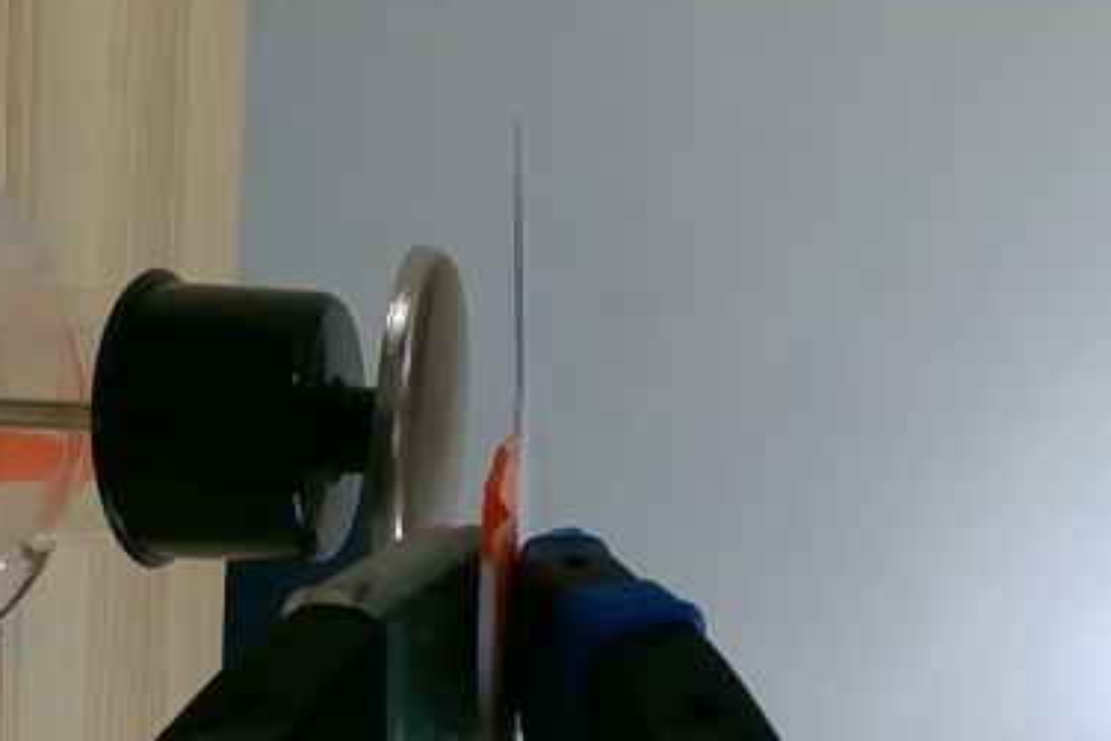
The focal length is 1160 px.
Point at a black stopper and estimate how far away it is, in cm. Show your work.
Pixel: (234, 397)
Opposite edges: (93, 419), (370, 419)
Size in pixels = 370 − 93 = 277 px
Physical size ≈ 3.3 cm
Distance = focal length × physical size / size in pixels = 1160 × 3.3 / 277 = 13.8 cm
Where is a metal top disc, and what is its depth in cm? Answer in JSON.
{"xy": [406, 382], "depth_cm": 13.7}
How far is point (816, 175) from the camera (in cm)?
110.6
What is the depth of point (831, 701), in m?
1.943
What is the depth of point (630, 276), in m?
1.218
